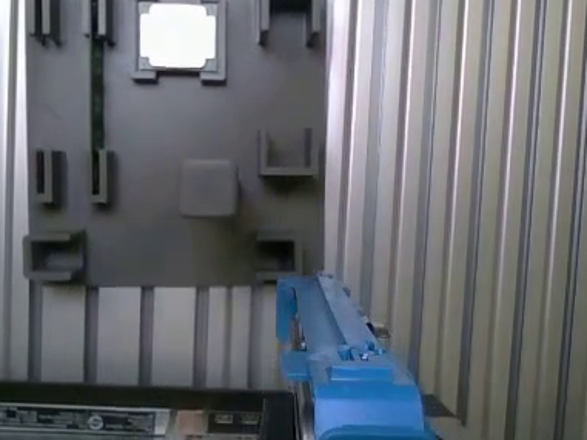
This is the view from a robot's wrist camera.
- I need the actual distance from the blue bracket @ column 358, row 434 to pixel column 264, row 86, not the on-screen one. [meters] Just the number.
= 0.352
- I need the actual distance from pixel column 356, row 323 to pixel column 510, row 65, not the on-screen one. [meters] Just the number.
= 0.363
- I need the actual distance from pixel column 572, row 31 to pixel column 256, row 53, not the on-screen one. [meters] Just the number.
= 0.237
